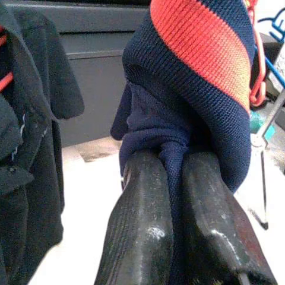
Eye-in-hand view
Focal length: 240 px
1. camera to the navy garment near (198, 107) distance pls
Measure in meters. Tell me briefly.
Looks like 0.075 metres.
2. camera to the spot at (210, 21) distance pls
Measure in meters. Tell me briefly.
Looks like 0.066 metres.
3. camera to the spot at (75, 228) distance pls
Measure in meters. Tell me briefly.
Looks like 0.858 metres.
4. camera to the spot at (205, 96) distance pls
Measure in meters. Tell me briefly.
Looks like 0.072 metres.
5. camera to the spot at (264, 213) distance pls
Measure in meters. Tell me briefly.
Looks like 0.952 metres.
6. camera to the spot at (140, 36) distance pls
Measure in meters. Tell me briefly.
Looks like 0.073 metres.
